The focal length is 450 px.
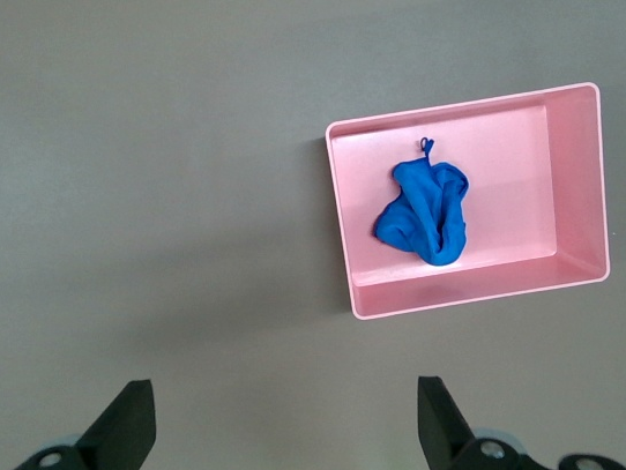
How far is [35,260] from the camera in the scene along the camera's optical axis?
63.7 centimetres

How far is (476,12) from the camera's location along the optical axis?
0.576m

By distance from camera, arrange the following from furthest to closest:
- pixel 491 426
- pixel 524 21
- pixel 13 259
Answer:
1. pixel 491 426
2. pixel 13 259
3. pixel 524 21

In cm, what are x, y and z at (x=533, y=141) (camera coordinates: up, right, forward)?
(12.9, 30.3, 60.7)

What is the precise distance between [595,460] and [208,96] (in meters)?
0.587

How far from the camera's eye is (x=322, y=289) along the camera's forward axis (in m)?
0.647

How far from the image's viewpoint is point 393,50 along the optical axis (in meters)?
0.585

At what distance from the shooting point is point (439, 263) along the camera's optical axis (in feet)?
1.858

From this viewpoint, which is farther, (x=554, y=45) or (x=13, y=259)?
(x=13, y=259)

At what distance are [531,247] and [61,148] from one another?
673mm

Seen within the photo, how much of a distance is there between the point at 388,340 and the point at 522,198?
0.279m

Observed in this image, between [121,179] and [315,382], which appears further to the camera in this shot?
[315,382]

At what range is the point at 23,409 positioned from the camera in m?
0.681

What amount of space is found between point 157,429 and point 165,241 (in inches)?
11.56

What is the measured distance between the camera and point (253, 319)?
0.655 m

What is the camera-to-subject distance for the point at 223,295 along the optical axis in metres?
0.648

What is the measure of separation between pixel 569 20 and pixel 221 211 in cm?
53.5

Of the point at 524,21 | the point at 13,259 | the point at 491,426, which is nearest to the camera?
the point at 524,21

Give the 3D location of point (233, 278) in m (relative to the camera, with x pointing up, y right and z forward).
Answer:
(-0.063, -0.113, 0.644)

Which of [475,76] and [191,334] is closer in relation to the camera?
[475,76]

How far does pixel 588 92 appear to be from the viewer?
0.515 m

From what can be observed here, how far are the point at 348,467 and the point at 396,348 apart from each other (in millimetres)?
209

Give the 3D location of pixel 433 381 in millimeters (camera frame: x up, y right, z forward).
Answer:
(-47, 39, 144)
